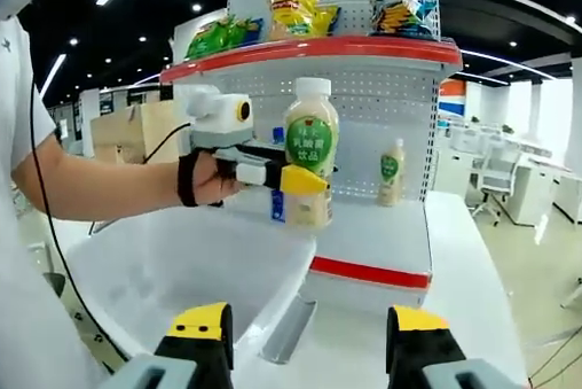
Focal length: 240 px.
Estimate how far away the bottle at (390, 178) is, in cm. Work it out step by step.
Actual size ≈ 15.7 cm
Edge pixels: (389, 206), (393, 145)
Apparent size = sqrt((393 - 389)^2 + (206 - 145)^2) = 61 px
Depth = focal length * actual size / apparent size = 240 * 15.7 / 61 = 61.8 cm
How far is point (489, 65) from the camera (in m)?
4.20
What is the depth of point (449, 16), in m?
2.54
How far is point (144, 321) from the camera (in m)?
0.39
